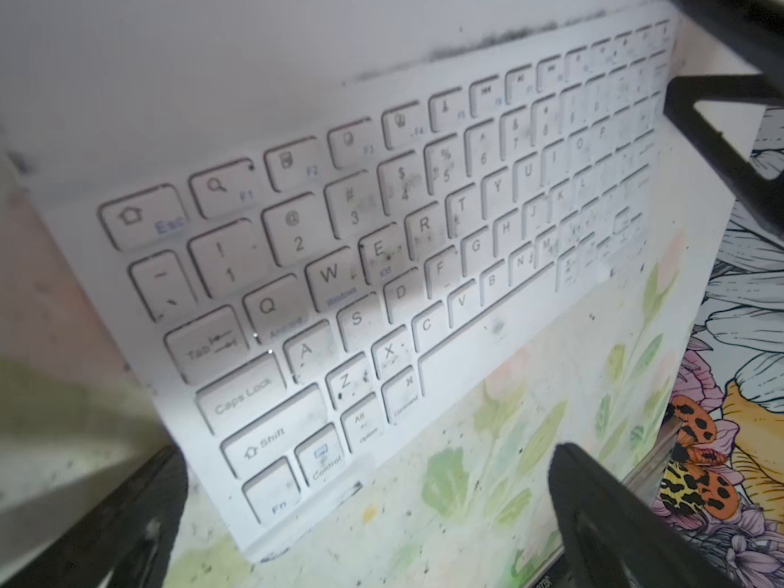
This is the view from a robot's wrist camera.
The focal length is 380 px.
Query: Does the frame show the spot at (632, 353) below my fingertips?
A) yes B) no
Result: B) no
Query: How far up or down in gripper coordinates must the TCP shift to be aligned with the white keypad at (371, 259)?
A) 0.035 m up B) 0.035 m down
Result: A) 0.035 m up
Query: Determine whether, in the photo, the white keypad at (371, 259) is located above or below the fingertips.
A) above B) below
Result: A) above
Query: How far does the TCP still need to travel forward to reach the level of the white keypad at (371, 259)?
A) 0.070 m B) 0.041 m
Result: B) 0.041 m
